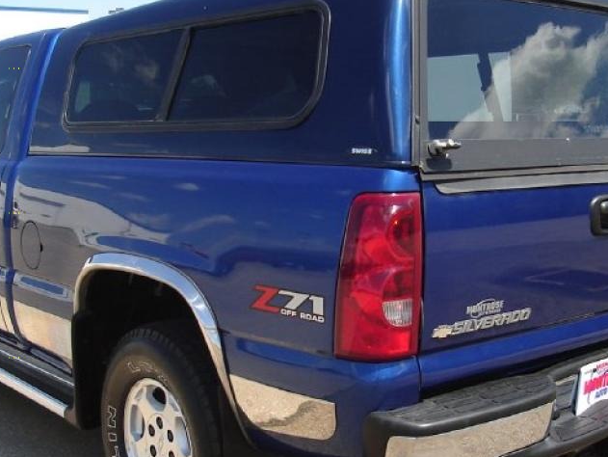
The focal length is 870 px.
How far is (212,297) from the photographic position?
9.07 ft

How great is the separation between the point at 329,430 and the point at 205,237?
0.74 meters

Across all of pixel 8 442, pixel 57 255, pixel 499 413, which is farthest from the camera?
pixel 8 442

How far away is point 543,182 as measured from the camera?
2.73 metres

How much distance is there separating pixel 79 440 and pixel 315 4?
8.73 feet

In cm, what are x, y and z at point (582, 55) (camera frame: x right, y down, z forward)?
(104, -65, 326)

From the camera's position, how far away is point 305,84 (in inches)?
108

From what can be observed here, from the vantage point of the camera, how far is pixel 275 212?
8.52ft

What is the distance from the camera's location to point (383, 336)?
2388 millimetres

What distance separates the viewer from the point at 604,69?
3329mm

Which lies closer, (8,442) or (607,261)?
(607,261)

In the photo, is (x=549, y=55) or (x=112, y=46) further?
(x=112, y=46)

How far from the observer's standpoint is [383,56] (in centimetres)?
254

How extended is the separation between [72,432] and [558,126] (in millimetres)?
2906

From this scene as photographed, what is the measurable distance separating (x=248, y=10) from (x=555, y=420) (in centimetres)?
170

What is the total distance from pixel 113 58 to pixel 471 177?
5.91ft

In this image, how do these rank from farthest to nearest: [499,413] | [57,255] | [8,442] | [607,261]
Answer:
[8,442], [57,255], [607,261], [499,413]

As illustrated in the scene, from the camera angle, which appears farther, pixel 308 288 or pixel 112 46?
pixel 112 46

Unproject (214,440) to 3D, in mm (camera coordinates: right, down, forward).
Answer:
(-292, 690, 2837)

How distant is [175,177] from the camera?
2.99 meters

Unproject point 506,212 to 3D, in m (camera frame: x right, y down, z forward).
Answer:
(0.60, -0.05, 2.60)

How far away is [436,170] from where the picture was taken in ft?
8.12

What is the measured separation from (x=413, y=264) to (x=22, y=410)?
3.18m
